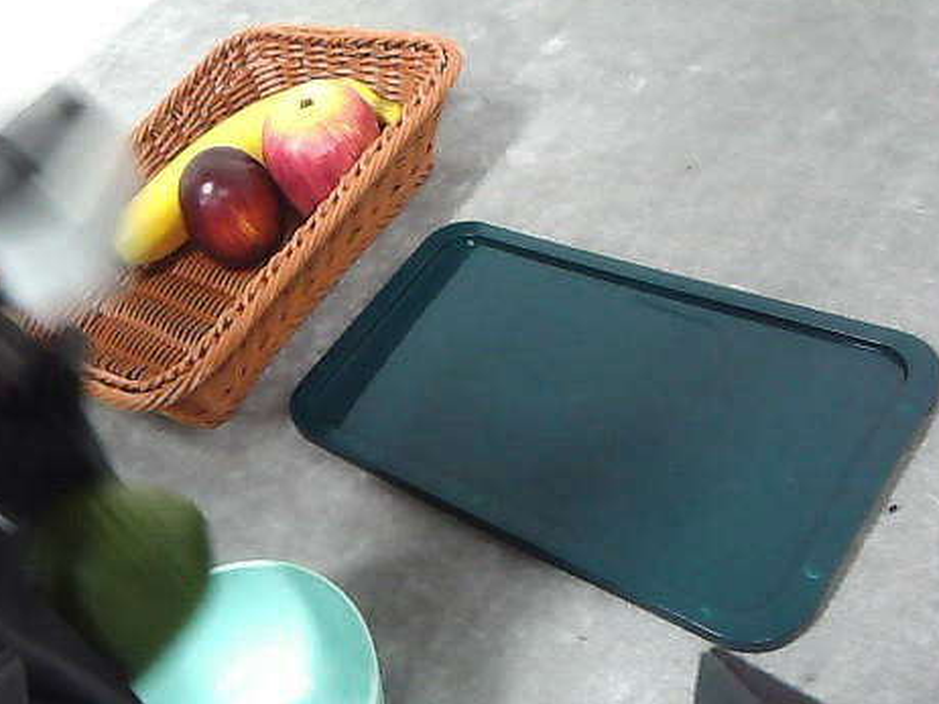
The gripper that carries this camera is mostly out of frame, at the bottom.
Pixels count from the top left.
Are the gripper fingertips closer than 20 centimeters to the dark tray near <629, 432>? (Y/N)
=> N
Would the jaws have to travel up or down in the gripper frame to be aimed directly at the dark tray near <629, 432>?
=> down
